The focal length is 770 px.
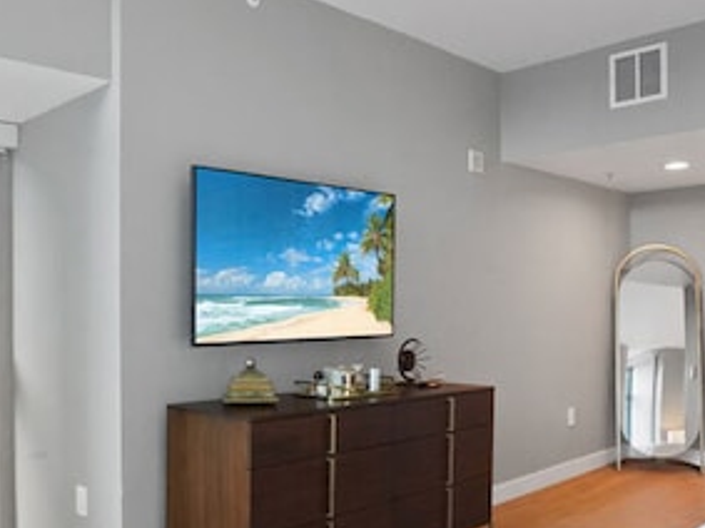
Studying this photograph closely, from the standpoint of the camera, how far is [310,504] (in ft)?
9.59

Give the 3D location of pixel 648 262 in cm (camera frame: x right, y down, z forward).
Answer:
(225, 0, 623)

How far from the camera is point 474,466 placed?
3.82 metres

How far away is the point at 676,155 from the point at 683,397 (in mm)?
2044

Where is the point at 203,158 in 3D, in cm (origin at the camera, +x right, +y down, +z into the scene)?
(-64, -45, 323)

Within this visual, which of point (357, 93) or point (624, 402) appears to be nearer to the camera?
point (357, 93)

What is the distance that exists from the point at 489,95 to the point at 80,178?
110 inches

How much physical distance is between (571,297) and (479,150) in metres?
1.47

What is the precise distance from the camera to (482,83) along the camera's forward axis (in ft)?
16.2

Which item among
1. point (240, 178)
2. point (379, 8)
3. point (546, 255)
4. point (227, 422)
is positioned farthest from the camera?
point (546, 255)

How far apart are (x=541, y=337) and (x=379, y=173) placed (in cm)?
195

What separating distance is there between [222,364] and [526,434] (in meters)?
2.60

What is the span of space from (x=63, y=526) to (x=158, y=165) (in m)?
1.63

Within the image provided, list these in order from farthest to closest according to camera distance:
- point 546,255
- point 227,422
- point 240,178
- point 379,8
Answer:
point 546,255 > point 379,8 > point 240,178 > point 227,422

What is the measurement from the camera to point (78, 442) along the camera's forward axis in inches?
123

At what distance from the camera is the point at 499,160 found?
5040 millimetres

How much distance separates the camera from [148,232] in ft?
9.93

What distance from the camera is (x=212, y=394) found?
327 cm

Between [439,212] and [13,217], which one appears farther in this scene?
[439,212]

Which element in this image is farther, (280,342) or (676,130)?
(676,130)

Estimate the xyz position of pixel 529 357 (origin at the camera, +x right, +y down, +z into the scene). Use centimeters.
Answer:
(114, 62, 520)

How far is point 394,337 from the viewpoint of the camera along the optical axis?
418 cm

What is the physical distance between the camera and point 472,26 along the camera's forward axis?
423 centimetres
